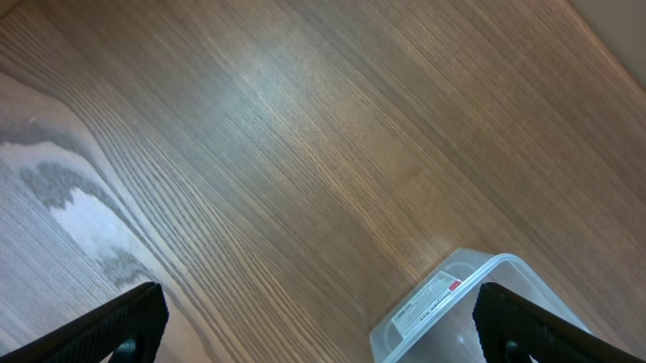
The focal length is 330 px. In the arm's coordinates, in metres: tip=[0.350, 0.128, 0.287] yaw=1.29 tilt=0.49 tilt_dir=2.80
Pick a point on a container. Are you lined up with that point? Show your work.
Container: at (425, 331)
Spot straight below the gripper: (314, 217)
Offset right in the picture ≈ 0.103 m
Offset up in the picture ≈ -0.096 m
Picture right, in the arm's axes = (cos(yaw), sin(yaw)) = (cos(1.29), sin(1.29)) = (0.277, 0.961)
Picture up, in the arm's axes = (-sin(yaw), cos(yaw)) = (-0.961, 0.277)
Move = offset right × picture right + offset up × picture up = 0.103 × (0.277, 0.961) + (-0.096) × (-0.961, 0.277) = (0.121, 0.072) m
Goal = tip + move = (0.350, 0.128) + (0.121, 0.072) = (0.471, 0.200) m
Distance to move = √(0.121² + 0.072²) = 0.141 m
Lined up (within 0.02 m)? 0.141 ≥ 0.02, so no
